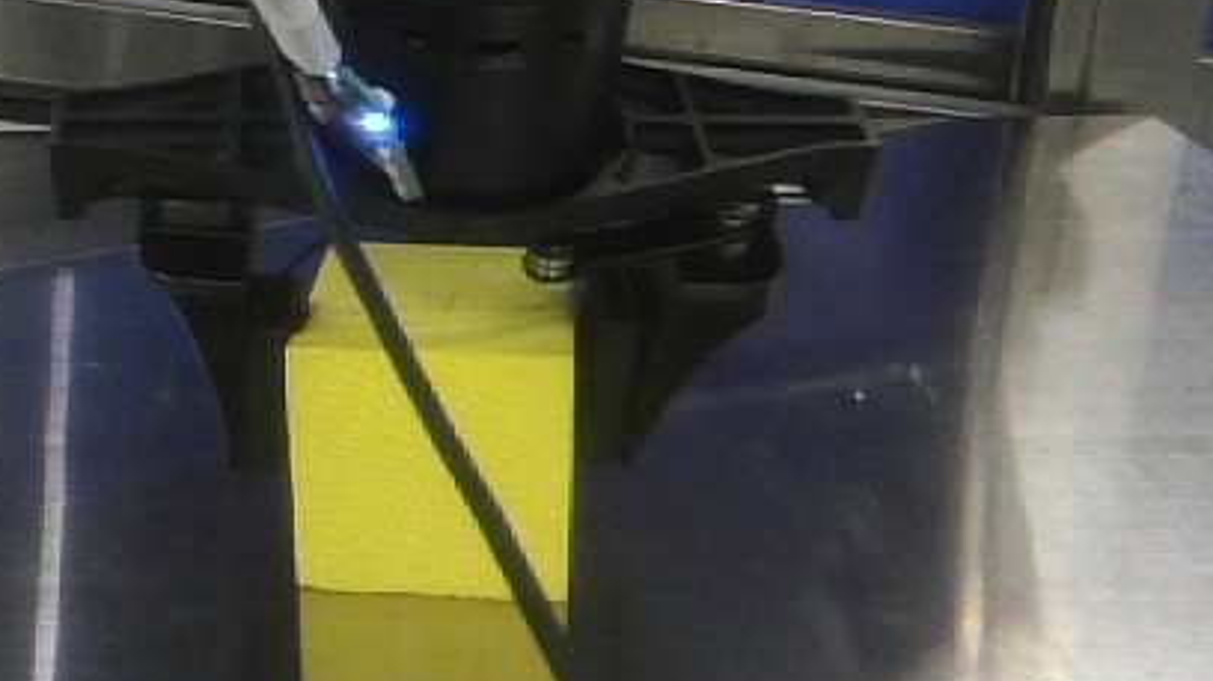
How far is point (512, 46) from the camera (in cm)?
24.8
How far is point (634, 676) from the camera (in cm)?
35.3
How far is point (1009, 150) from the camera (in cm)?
70.0
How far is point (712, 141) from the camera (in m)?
0.293
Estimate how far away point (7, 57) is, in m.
0.655
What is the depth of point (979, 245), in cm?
73.9
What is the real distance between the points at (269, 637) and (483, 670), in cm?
5.8
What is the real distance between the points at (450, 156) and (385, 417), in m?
0.067
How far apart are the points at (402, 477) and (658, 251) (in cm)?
7.4
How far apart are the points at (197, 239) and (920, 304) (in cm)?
57.3
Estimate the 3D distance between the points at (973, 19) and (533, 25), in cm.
54.9
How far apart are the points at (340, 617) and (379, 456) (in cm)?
4.0
